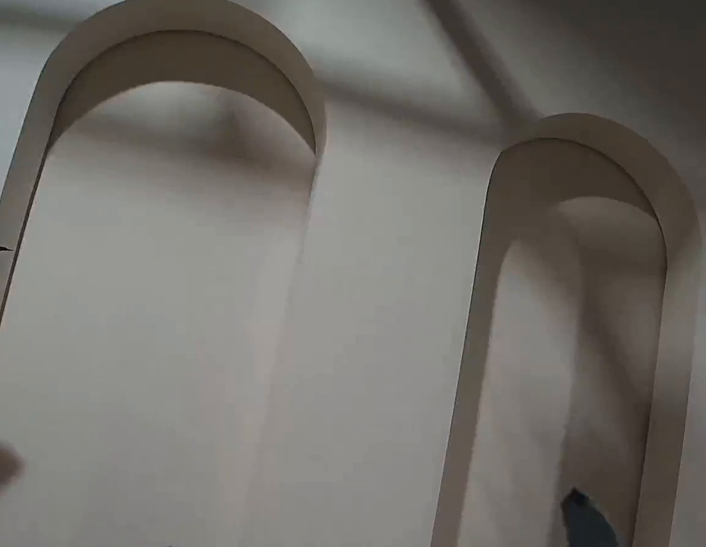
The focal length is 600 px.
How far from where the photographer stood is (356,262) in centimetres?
168.0

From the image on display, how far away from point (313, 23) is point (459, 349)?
1038 millimetres

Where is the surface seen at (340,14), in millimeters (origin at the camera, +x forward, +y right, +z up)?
(1861, -38, 773)

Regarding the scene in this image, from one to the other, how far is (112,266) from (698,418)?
185.7 cm

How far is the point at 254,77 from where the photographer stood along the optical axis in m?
1.97

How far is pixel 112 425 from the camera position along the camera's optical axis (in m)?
1.62

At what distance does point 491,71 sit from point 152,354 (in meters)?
1.33

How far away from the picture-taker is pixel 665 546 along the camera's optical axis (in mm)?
1674

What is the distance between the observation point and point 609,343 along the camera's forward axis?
200.1 centimetres

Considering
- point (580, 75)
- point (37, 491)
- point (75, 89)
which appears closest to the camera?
point (37, 491)

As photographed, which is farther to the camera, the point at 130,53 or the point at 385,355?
the point at 130,53

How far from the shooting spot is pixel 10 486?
5.016ft

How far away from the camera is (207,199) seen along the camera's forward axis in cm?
183.8

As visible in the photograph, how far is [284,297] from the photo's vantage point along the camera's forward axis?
5.924 feet

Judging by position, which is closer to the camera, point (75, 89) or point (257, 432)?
point (257, 432)

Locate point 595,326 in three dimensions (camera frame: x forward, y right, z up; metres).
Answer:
(2.007, 0.828, -0.162)

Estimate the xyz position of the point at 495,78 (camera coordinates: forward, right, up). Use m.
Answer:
(1.920, 0.438, 0.610)

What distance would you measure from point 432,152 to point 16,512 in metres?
1.56

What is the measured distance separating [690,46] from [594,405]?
1.35 metres

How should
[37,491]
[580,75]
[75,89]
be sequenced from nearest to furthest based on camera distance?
1. [37,491]
2. [75,89]
3. [580,75]

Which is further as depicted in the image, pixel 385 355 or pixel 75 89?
pixel 75 89

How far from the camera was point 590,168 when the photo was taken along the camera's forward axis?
84.55 inches

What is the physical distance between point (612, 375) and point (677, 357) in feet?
0.71
